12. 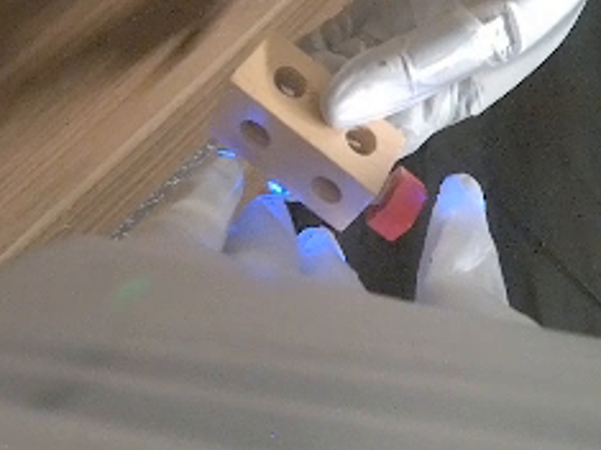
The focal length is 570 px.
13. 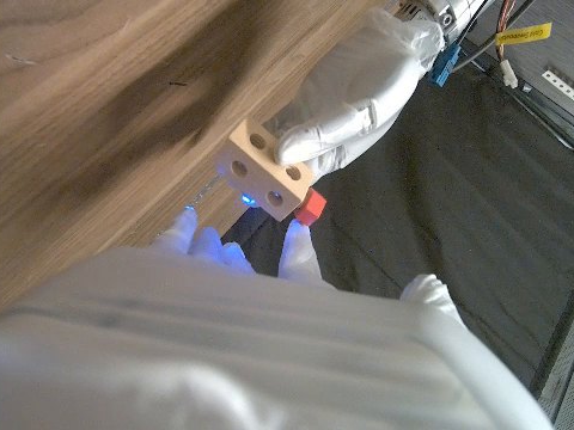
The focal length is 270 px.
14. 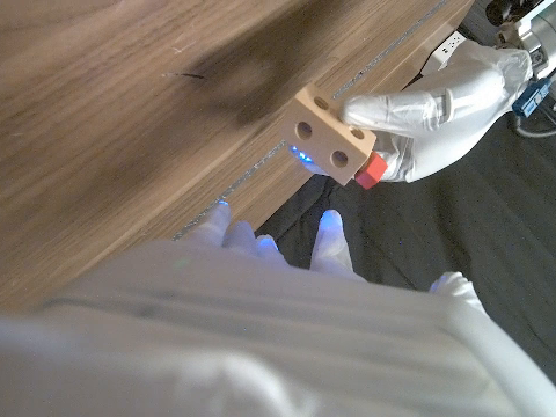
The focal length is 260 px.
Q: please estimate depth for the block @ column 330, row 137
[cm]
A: about 16.8 centimeters
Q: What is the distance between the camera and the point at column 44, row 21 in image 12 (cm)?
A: about 26.9 centimeters
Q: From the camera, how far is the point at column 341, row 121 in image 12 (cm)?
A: about 20.9 centimeters
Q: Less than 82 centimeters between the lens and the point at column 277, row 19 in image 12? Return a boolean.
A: true
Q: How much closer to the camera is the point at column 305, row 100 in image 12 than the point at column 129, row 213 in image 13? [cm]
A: 8.7 centimeters
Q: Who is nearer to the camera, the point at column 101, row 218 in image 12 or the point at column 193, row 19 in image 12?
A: the point at column 193, row 19 in image 12
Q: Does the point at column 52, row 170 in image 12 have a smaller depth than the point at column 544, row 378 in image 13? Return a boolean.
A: true
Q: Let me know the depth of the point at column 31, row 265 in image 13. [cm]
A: about 23.0 centimeters
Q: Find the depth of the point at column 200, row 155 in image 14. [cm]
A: about 28.7 centimeters
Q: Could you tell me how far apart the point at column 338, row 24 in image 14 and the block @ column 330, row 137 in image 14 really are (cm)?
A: about 20.8 centimeters
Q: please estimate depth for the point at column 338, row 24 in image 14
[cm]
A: about 30.1 centimeters
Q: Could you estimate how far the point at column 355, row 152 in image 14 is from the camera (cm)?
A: about 16.6 centimeters
